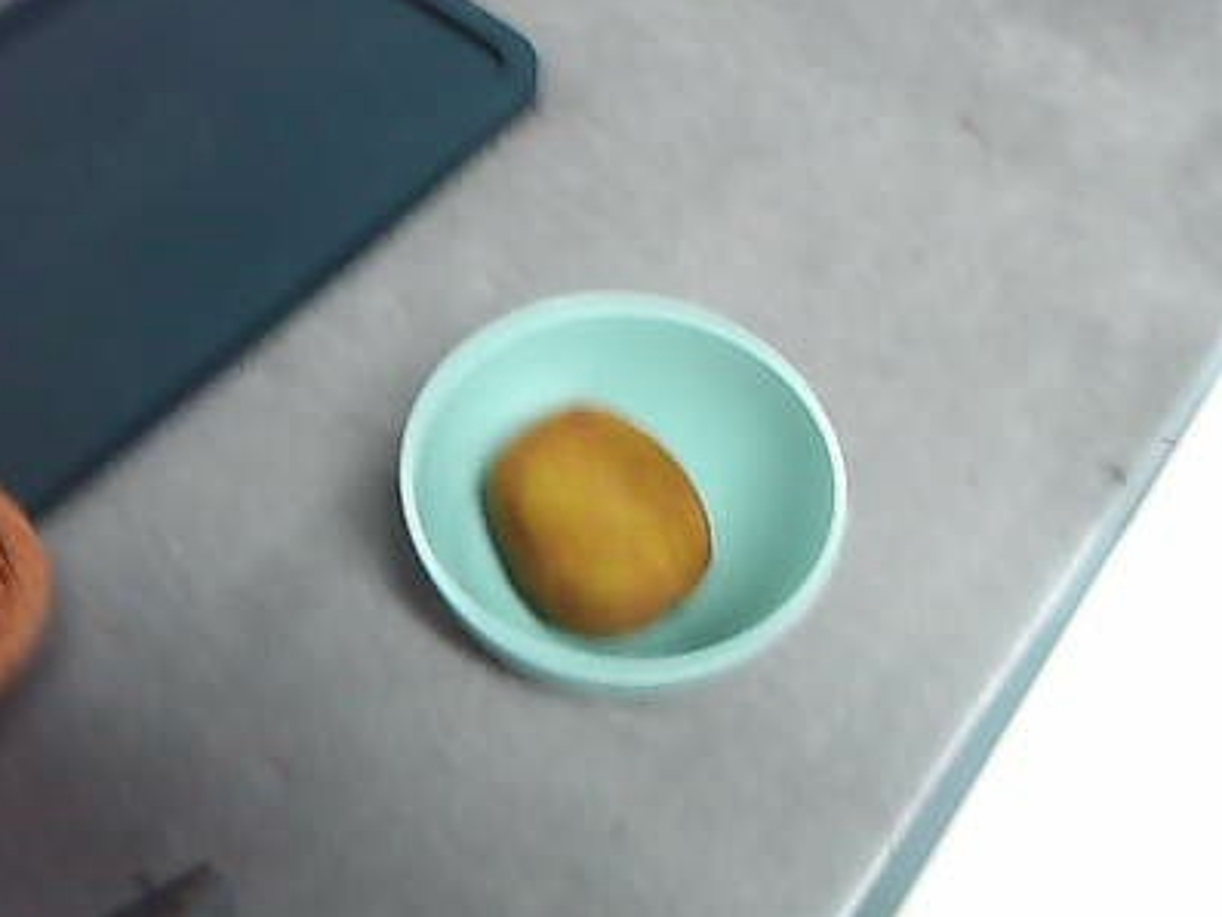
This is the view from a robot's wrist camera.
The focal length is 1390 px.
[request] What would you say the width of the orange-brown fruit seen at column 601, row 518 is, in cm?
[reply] 5.8
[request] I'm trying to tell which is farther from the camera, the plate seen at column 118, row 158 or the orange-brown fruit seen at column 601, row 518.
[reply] plate
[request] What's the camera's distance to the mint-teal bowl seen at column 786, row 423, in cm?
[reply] 41.7
